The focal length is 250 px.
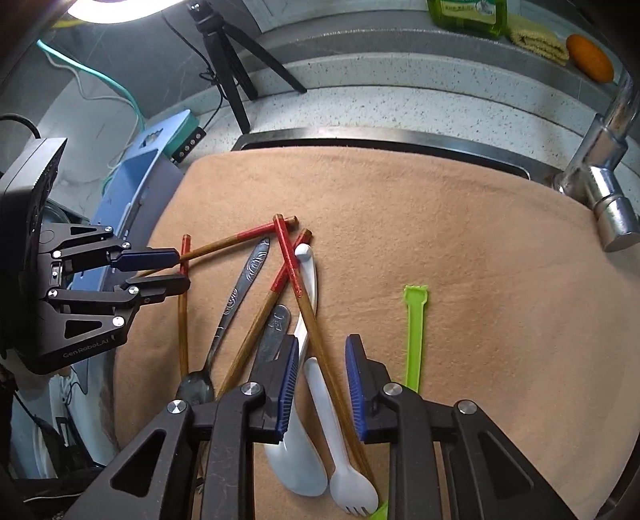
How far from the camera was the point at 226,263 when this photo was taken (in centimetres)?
18.7

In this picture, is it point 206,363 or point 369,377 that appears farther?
point 206,363

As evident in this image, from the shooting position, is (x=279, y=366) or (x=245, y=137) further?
(x=245, y=137)

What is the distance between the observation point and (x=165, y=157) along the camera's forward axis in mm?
223

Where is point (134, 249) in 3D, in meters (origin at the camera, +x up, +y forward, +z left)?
(0.022, 0.151, 0.146)

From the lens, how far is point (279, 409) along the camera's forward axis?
2.87 inches

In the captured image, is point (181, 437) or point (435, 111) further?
point (435, 111)

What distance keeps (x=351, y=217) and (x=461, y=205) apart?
0.243 ft

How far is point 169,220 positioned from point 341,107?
0.799ft

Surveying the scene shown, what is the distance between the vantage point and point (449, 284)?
0.128 meters

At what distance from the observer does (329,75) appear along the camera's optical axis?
0.251m

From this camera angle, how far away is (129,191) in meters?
0.310

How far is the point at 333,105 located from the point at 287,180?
0.163 m

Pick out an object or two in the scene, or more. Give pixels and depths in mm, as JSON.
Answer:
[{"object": "white spoon", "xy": [308, 276], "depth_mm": 154}]

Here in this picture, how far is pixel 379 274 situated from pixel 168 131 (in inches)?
11.84

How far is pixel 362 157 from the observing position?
168 millimetres

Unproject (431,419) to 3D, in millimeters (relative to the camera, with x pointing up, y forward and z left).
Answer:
(-47, 66, -36)

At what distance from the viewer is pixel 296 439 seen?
0.364 ft
